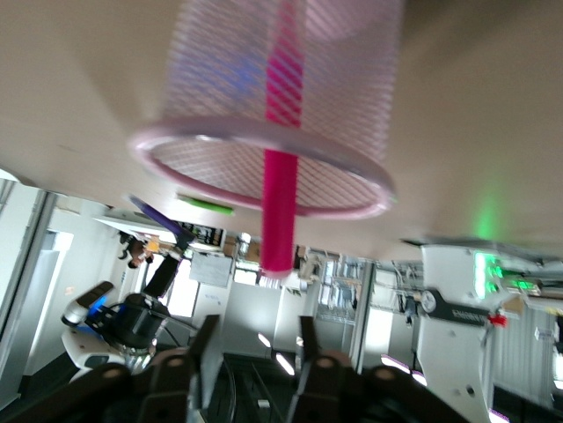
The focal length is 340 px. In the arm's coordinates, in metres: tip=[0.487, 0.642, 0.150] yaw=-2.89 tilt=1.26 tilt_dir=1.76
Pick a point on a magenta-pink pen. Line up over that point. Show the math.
Magenta-pink pen: pixel (281, 176)
Going straight down, the gripper lands at: (315, 57)
Gap right in the picture ≈ -0.002 m
Gap up in the picture ≈ 0.051 m (measured in the arm's xy plane; from this camera angle, the point appears below the landing spot)
Picture right, in the arm's axes = (cos(yaw), sin(yaw)) = (cos(-2.89), sin(-2.89)) = (-0.969, -0.249)
Picture up, in the arm's axes = (-sin(yaw), cos(yaw)) = (0.249, -0.969)
Move = gap right × picture right + gap up × picture up = -0.002 × (-0.969, -0.249) + 0.051 × (0.249, -0.969) = (0.015, -0.049) m
Goal = tip + move = (0.487, 0.642) + (0.015, -0.049) = (0.502, 0.593) m
Length of the move = √(0.015² + (-0.049)²) = 0.051 m
Lined up before moving (within 0.02 m)? 0.051 ≥ 0.02, so no
